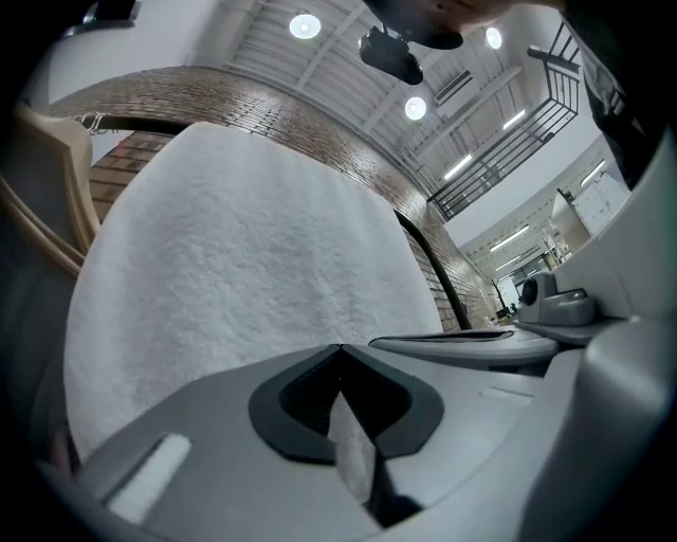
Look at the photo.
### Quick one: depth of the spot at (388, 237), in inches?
~10.2 inches

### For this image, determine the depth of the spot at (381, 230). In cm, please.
~25.9 centimeters

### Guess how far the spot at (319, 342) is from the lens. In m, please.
~0.115 meters

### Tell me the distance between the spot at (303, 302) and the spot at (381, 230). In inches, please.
~7.6 inches

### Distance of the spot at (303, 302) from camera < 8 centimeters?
Nope

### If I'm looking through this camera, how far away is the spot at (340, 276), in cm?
~15.5 centimeters

